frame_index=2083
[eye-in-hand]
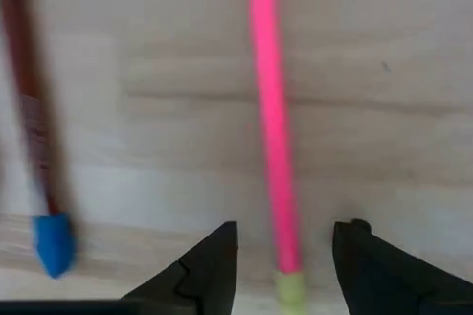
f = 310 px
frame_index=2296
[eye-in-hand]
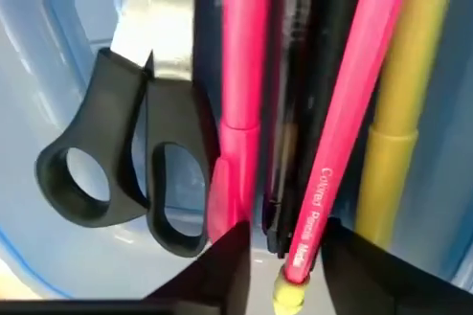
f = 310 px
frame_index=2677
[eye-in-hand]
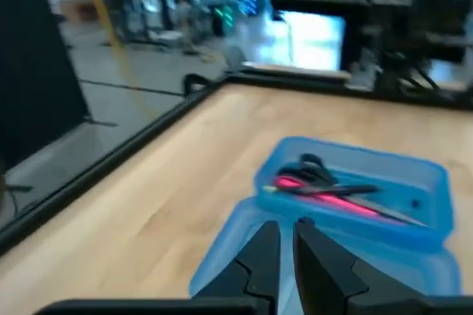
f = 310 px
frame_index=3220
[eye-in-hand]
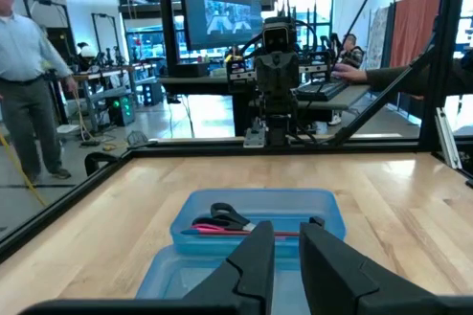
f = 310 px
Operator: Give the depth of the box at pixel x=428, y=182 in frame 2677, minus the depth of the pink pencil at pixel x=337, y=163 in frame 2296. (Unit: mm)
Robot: 315
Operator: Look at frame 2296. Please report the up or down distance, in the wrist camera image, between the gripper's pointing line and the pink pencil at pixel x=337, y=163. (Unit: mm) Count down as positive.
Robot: -31
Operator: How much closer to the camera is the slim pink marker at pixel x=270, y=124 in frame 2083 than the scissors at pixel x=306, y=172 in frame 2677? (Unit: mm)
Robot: 318
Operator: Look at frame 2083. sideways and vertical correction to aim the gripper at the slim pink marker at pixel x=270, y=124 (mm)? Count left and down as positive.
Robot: [4, -35]
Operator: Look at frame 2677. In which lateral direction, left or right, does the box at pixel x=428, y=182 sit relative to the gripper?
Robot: right
